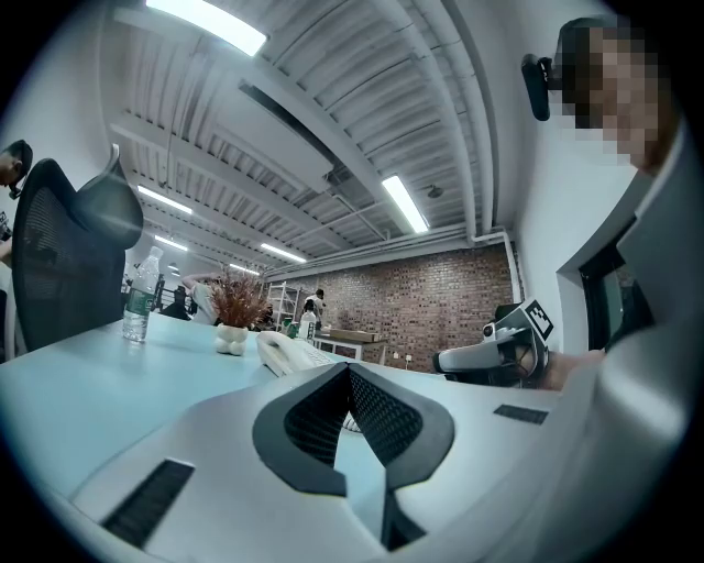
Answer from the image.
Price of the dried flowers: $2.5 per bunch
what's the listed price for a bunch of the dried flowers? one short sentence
The dried flowers are listed at $2.5 per bunch.
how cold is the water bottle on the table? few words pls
Can't tell from a photo.
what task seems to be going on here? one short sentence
Someone seems to be using hand-held grippers at a table, probably to record a manipulation demo.
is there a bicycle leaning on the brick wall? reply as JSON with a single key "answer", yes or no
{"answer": "no"}
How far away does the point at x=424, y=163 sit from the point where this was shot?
Close to 1.91 m.
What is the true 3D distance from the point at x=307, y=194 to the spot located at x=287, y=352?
Best guess: 2.99 m.
